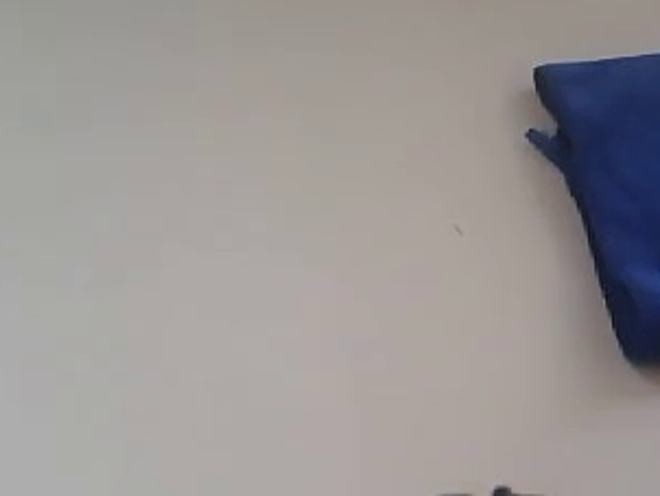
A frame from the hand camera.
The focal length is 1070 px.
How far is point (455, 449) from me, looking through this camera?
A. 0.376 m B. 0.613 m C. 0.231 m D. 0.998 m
A
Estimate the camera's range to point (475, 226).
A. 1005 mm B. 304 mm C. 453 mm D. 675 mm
C
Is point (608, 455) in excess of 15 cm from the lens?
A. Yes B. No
A
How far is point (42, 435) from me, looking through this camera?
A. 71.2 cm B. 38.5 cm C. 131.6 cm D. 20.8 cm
B
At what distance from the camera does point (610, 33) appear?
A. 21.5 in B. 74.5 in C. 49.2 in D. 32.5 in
A
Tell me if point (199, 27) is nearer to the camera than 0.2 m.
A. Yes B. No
B
